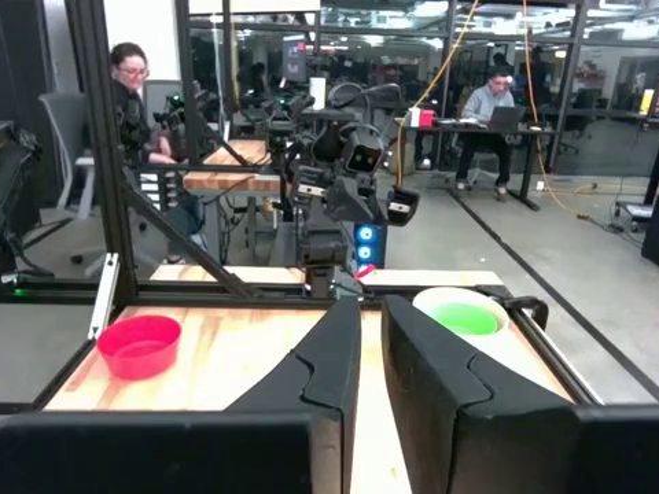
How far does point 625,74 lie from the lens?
4.158 m

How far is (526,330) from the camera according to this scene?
79.9 centimetres

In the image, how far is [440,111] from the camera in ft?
14.770

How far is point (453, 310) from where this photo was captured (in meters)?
0.781

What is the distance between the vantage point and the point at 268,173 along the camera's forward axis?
1.871m

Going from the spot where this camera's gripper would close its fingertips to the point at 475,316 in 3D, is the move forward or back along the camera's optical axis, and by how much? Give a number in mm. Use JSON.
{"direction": "forward", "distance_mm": 660}

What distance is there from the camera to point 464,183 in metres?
4.807

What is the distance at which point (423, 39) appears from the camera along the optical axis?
4.349 meters

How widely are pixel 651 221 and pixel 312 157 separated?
3.655m

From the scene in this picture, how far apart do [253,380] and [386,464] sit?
232 mm

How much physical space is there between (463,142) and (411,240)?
1.521m

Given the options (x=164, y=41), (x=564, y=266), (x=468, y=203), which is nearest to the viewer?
(x=564, y=266)

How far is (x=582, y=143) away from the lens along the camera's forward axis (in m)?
4.478

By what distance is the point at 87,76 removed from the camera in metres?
0.708

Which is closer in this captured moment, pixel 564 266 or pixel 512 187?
pixel 564 266

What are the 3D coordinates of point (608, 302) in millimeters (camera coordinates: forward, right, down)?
(2752, 1757, 350)

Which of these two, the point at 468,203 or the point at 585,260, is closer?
the point at 585,260

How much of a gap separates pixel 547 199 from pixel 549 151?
0.544 metres

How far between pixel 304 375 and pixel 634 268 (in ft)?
12.861

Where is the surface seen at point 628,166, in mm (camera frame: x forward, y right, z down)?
(4476, 3061, -822)

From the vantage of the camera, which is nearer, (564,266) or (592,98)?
(564,266)

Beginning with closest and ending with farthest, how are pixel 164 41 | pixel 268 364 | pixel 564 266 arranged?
1. pixel 268 364
2. pixel 564 266
3. pixel 164 41

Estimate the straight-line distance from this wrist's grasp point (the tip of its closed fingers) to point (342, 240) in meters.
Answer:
0.708

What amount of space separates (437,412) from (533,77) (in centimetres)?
500.8

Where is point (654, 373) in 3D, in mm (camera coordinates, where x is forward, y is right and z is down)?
(2107, 1571, 615)

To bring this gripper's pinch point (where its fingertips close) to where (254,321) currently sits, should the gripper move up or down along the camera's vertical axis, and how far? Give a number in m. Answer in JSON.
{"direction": "down", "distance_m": 0.116}

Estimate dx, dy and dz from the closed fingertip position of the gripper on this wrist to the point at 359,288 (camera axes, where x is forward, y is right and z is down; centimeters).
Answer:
(77.6, 4.6, 6.4)
